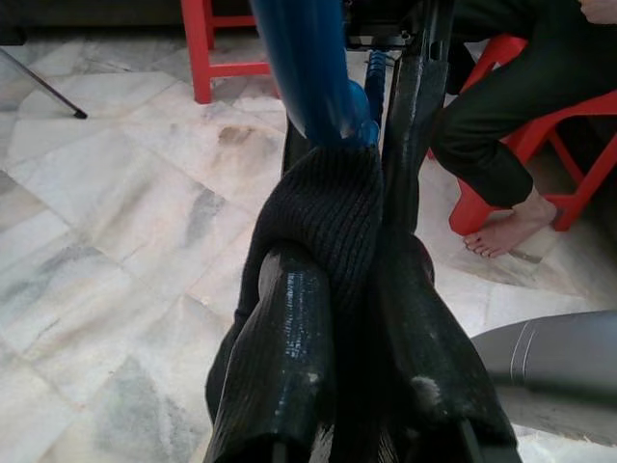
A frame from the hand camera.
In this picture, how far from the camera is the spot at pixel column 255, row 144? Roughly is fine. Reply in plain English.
From where the picture was taken, the spot at pixel column 255, row 144 is about 1.24 m away.

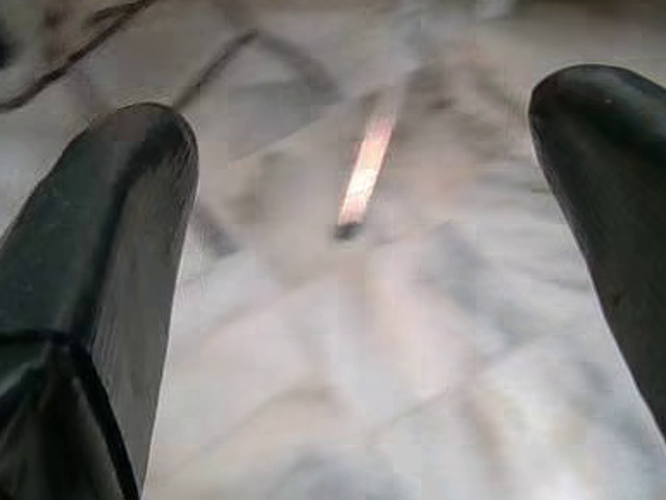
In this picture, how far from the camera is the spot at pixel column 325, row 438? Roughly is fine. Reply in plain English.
From where the picture was taken, the spot at pixel column 325, row 438 is about 0.99 m away.

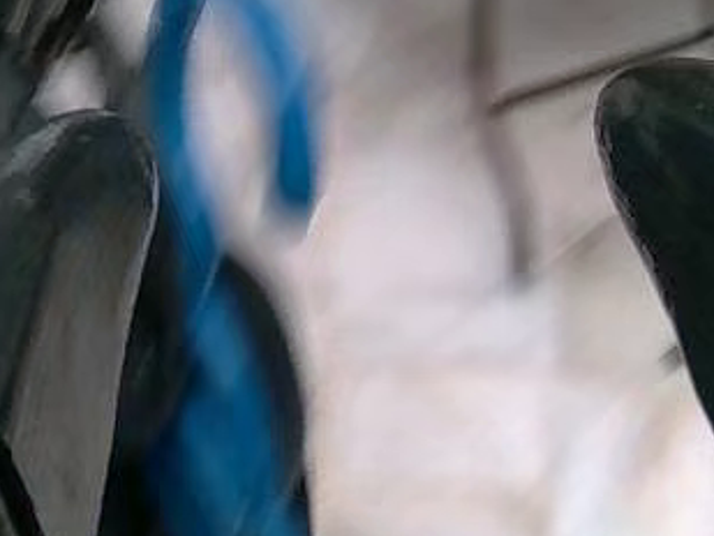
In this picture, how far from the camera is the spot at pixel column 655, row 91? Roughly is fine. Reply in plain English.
From where the picture was taken, the spot at pixel column 655, row 91 is about 0.09 m away.

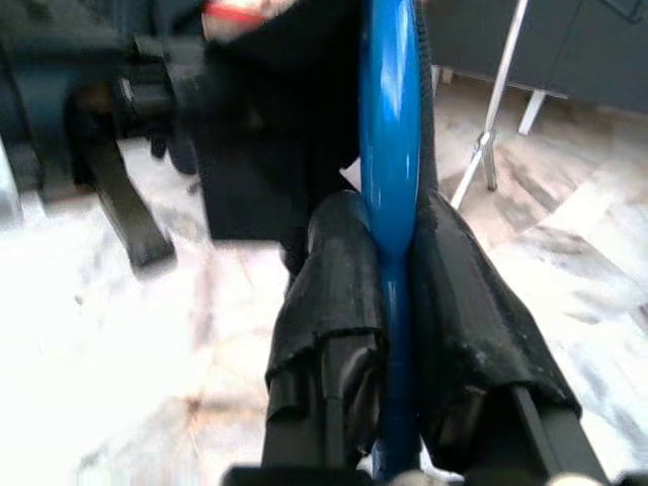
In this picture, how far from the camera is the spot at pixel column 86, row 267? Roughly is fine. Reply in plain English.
From where the picture was taken, the spot at pixel column 86, row 267 is about 1.15 m away.

